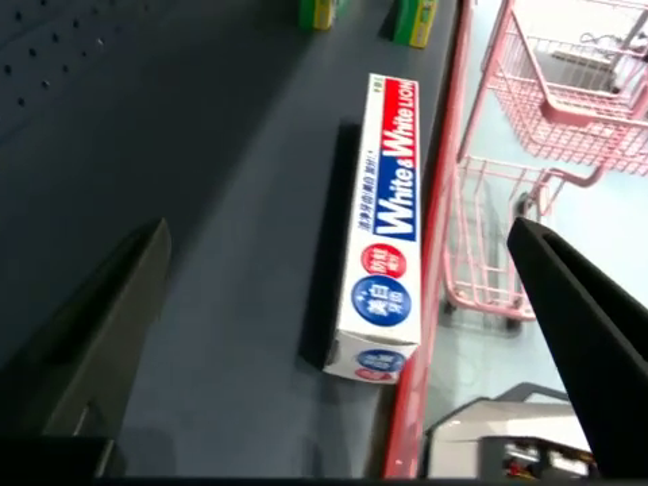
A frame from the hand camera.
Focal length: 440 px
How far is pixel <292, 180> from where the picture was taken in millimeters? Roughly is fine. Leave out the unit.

305

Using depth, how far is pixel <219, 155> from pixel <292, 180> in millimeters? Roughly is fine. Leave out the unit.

56

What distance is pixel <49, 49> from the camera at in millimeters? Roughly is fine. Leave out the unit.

316

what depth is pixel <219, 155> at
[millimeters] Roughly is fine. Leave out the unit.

313

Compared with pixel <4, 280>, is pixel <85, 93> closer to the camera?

no

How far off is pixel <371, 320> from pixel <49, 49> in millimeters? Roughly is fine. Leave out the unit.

309

